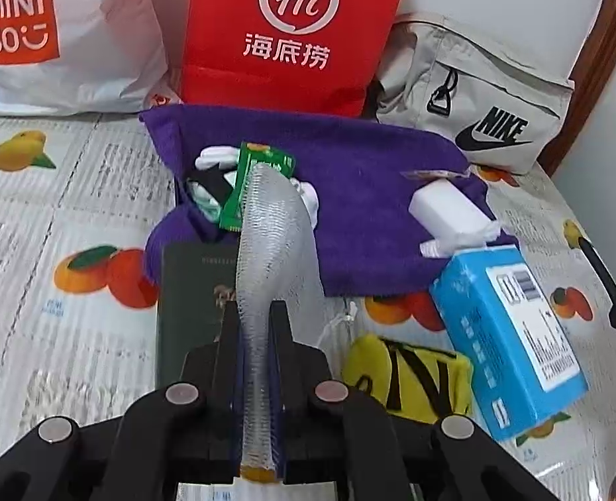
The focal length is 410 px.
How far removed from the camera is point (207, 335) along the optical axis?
208 mm

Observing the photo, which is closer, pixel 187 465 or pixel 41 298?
pixel 187 465

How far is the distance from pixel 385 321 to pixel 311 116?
0.240 meters

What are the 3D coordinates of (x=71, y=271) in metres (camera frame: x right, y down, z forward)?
(-0.174, 0.019, 0.265)

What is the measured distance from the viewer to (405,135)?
484 mm

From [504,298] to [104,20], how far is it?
0.410m

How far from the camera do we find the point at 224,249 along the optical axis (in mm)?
249

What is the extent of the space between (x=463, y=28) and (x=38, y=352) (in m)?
0.556

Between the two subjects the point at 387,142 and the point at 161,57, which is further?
the point at 387,142

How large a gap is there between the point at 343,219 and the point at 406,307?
4.06 inches

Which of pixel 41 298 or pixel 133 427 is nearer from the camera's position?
pixel 133 427

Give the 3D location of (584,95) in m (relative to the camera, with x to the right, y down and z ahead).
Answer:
(0.567, -0.284, 0.632)

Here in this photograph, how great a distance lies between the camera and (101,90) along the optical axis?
0.346 metres

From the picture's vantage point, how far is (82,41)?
286mm

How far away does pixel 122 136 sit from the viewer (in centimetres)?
37.6

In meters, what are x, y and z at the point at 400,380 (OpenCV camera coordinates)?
(0.066, 0.091, 0.271)

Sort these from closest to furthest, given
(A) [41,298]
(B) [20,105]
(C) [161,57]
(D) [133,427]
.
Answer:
(D) [133,427] → (A) [41,298] → (B) [20,105] → (C) [161,57]

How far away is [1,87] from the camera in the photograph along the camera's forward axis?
30.4 cm

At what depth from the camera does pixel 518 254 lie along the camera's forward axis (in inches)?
13.73

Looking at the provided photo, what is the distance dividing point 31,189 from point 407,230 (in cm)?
35.9

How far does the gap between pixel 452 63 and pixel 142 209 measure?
1.335 ft

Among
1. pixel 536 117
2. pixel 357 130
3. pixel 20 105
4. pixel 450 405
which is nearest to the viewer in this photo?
pixel 450 405

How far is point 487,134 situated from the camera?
0.512 metres
